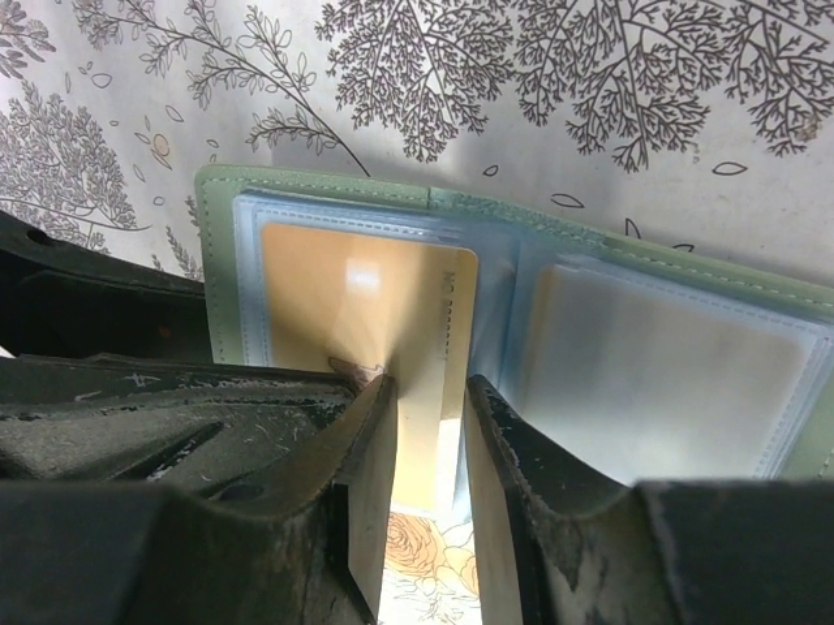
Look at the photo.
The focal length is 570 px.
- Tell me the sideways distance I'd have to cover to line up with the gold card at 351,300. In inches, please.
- 0.8 inches to the left.
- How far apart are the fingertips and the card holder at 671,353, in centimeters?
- My estimate: 6.1 centimeters.
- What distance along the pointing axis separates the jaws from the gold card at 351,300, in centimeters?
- Around 1.2 centimeters forward.
